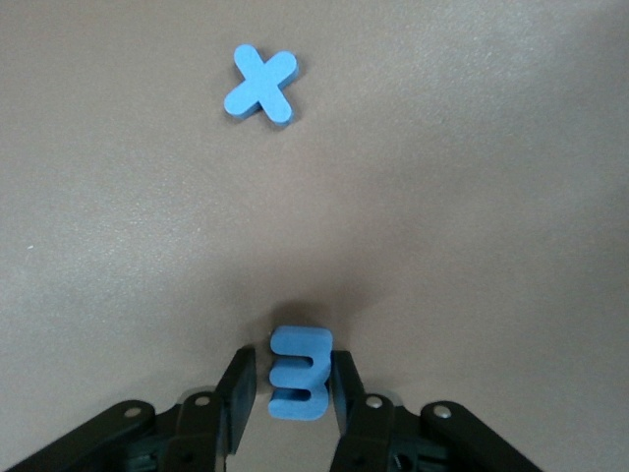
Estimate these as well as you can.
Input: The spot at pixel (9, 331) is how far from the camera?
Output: About 6.2 inches from the camera.
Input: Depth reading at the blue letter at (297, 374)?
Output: 5.8 inches or so.
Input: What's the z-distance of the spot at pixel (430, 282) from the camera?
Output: The depth is 5.8 inches.
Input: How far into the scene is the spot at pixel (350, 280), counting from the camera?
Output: Close to 5.8 inches.
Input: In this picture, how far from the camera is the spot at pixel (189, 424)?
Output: 4.0 inches or so.
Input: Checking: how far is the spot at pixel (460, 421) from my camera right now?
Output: Close to 4.2 inches.
